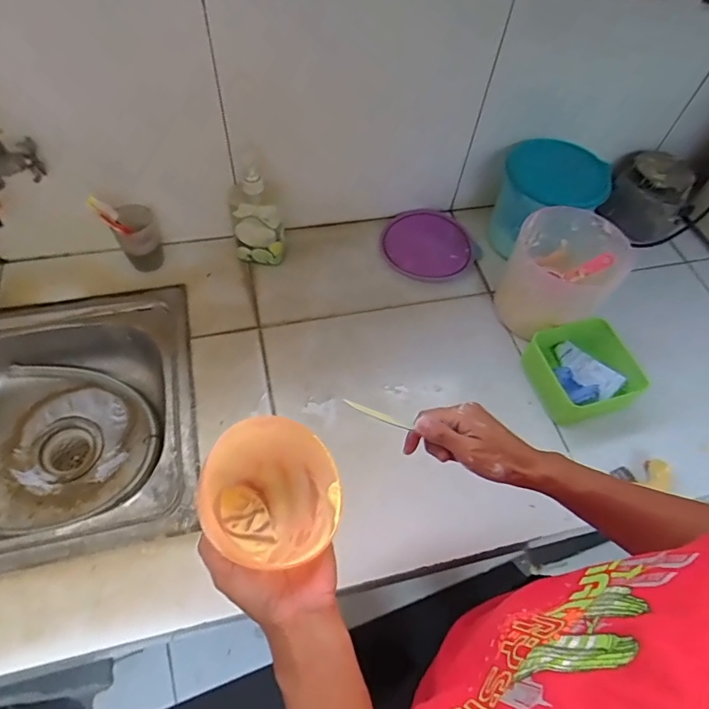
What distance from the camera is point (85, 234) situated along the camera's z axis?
79.8cm

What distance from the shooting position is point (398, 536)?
27.47 inches

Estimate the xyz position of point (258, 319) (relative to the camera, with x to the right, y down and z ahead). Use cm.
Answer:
(-15.5, -5.7, 78.4)

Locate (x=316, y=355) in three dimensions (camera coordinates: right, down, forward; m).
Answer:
(-0.061, 0.002, 0.775)

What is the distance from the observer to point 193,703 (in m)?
1.142

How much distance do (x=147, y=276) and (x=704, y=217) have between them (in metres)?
0.991

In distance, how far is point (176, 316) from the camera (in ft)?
2.553

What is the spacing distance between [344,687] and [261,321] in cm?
54.2

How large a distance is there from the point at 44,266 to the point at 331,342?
0.494 meters

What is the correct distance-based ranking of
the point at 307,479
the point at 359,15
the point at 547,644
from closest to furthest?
1. the point at 547,644
2. the point at 307,479
3. the point at 359,15

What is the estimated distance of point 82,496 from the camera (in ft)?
2.416

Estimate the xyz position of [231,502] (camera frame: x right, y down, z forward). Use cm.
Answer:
(-11.2, 13.4, 43.9)

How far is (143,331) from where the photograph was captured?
2.556ft

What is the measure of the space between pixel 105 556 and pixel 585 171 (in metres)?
0.887

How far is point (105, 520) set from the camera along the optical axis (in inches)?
23.81

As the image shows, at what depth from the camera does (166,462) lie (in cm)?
66.1

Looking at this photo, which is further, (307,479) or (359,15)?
(359,15)

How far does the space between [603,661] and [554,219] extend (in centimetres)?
64.0

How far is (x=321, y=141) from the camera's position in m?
0.940

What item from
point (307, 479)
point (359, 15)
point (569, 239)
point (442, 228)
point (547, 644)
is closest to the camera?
point (547, 644)

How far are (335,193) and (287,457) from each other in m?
0.754

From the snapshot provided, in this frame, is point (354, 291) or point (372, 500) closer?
point (372, 500)

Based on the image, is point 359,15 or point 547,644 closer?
point 547,644
